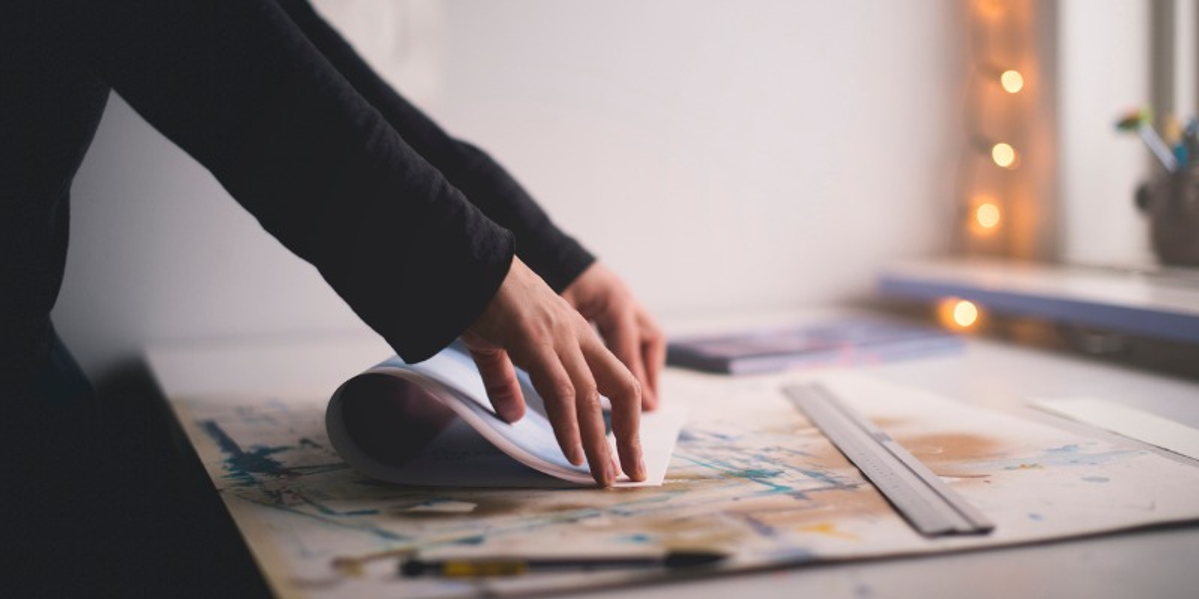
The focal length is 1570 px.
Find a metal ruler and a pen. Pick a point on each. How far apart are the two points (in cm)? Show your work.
Metal ruler: pixel (889, 466), depth ≈ 92.5 cm
Pen: pixel (553, 563), depth ≈ 75.8 cm
Offset in the image plane ≈ 19.5 cm
Depth offset = 92.5 - 75.8 = 16.7 cm
Straight-line distance = √(offset in the image plane² + depth offset²) = √(19.5² + 16.7²) = 25.7 cm
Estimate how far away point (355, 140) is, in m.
0.850
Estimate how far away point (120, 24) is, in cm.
83.7
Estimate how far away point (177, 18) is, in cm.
83.6
